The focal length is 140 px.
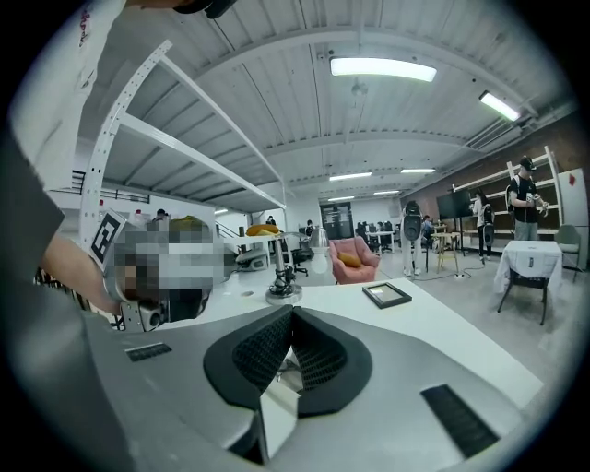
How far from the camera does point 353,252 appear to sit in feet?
6.900

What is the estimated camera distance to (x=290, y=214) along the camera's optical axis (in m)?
4.573

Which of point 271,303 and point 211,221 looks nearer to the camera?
point 271,303

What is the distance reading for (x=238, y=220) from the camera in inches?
191.45

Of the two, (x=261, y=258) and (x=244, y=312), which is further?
(x=261, y=258)

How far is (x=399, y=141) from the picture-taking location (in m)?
2.203

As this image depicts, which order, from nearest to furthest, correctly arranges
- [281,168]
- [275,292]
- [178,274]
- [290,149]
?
1. [178,274]
2. [275,292]
3. [290,149]
4. [281,168]

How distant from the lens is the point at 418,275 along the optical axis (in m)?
2.059

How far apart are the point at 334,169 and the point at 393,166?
6.577 feet

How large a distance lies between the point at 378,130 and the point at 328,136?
3.408 ft

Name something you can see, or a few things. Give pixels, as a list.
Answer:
- case (274, 406)

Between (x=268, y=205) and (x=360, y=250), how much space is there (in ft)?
5.004

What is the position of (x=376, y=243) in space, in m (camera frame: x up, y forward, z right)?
(-0.269, 4.204, 2.664)

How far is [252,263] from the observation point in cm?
156.8

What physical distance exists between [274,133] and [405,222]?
2.813 metres

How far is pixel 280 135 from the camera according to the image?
228.2cm

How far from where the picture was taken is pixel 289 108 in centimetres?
164.5

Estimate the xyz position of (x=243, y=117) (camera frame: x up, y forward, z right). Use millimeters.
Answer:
(1831, 1693, -804)
